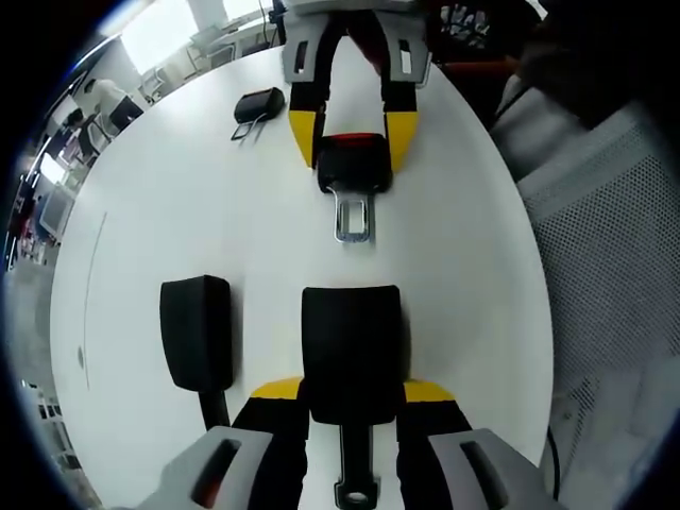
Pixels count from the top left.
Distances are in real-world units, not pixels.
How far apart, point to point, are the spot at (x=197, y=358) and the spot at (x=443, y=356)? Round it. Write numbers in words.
fifteen centimetres
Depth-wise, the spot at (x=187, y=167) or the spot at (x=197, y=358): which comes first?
the spot at (x=197, y=358)
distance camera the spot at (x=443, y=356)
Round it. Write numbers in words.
twelve centimetres
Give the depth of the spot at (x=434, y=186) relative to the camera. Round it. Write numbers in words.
sixteen centimetres
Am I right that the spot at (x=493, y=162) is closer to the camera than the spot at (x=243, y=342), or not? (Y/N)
N
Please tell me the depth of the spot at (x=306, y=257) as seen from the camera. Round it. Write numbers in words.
fifteen centimetres
